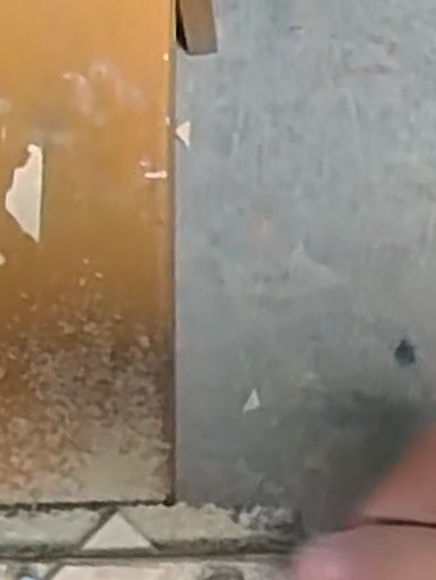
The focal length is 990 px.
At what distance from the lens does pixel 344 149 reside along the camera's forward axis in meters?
1.28

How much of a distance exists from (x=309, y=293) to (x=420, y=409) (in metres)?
0.19

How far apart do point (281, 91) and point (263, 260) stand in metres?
0.24

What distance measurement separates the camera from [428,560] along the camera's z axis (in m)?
0.30

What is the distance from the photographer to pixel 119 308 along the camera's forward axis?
15.43 inches

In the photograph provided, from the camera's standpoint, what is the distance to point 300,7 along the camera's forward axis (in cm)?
134.9

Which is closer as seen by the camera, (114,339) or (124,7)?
(114,339)

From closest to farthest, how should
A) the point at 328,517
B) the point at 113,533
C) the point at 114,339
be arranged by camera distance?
the point at 113,533 → the point at 114,339 → the point at 328,517

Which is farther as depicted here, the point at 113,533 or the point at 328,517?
the point at 328,517

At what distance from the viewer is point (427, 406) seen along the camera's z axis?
1175 mm

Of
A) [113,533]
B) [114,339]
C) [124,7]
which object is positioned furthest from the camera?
[124,7]

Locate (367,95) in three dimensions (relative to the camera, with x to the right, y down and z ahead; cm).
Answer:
(19.8, -25.8, 130.9)

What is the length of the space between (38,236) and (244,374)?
31.44 inches

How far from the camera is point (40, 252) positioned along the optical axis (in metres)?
0.40

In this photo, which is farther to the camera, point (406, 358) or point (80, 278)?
point (406, 358)

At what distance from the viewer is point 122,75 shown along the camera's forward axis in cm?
42.9

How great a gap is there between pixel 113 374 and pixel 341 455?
0.82 metres

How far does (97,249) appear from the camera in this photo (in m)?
0.40

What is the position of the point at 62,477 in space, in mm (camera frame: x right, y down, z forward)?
(-57, 69, 370)

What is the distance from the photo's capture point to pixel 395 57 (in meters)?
1.32

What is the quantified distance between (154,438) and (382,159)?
957mm

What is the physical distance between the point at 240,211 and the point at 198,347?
19.9cm

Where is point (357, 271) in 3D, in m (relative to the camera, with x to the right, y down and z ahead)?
(0.174, -0.023, 1.231)
